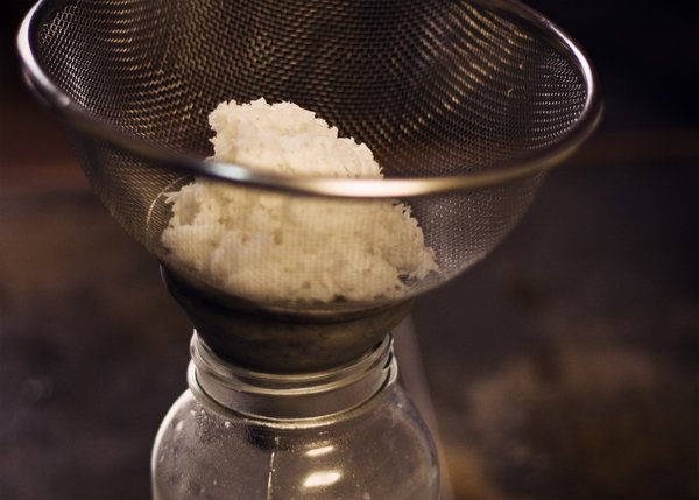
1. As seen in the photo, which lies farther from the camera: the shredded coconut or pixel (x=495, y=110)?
Pixel (x=495, y=110) is further.
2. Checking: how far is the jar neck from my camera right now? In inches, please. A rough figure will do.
19 inches from the camera.
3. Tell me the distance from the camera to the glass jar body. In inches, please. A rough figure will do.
That's 20 inches.
